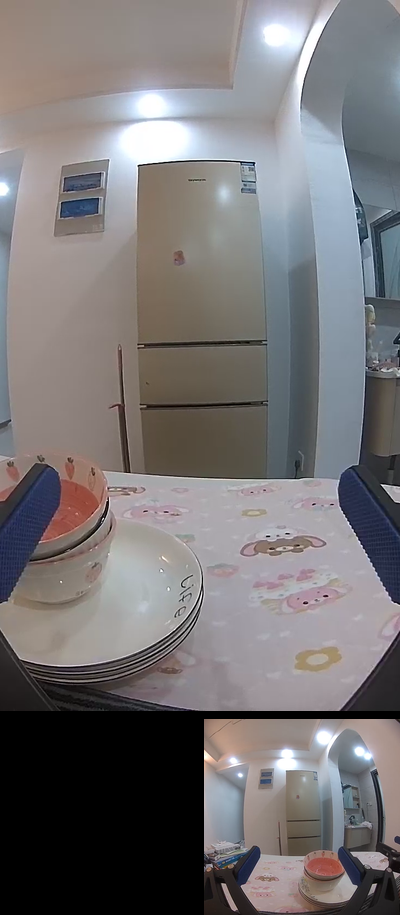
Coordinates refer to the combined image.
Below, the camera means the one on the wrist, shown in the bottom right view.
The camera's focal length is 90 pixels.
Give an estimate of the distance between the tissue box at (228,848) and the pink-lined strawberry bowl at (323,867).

52 cm.

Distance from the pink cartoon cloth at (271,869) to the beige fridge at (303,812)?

106 cm.

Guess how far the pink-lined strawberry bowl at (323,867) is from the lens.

26 cm.

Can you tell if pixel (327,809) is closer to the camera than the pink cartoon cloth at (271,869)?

No.

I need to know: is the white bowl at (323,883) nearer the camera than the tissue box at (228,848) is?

Yes.

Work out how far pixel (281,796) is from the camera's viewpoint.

183 cm.

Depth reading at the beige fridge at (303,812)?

136 cm.

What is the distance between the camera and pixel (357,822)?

203 cm.

